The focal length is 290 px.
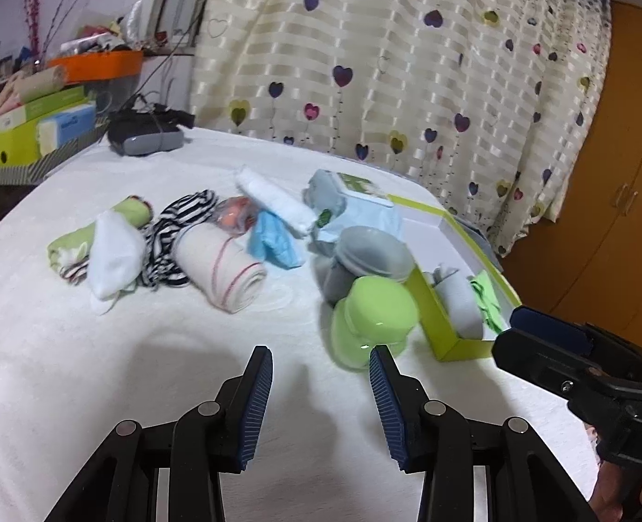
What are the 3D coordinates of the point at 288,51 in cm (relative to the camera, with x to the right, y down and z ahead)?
(-8.0, -53.9, 59.2)

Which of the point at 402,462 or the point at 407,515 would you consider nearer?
the point at 402,462

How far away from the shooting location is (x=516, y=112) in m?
0.72

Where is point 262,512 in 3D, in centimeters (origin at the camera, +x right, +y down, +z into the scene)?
(-3.2, 13.5, 10.8)

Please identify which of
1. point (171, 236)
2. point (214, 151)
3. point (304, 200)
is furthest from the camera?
point (214, 151)

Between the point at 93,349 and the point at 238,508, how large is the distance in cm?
14.4

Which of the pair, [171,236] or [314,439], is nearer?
[314,439]

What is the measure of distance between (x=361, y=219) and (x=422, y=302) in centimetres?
10.3

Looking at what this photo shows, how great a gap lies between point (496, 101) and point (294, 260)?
3.034 feet

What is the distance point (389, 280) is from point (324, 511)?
0.537 ft

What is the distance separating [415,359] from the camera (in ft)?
0.76

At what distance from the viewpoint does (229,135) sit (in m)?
0.56

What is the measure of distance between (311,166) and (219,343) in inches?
16.76

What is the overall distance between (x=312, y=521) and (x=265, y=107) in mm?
796

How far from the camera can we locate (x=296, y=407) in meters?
0.17

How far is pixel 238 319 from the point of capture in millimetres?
214

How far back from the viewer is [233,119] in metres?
0.66

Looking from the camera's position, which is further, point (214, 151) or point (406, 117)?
point (406, 117)

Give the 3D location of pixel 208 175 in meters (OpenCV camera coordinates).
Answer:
(-0.168, -0.130, 0.394)

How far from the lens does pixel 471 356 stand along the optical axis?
0.788 feet

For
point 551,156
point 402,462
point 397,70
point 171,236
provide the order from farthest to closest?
1. point 551,156
2. point 397,70
3. point 171,236
4. point 402,462

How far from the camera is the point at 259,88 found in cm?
63.3

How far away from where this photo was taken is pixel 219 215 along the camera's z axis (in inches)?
11.41
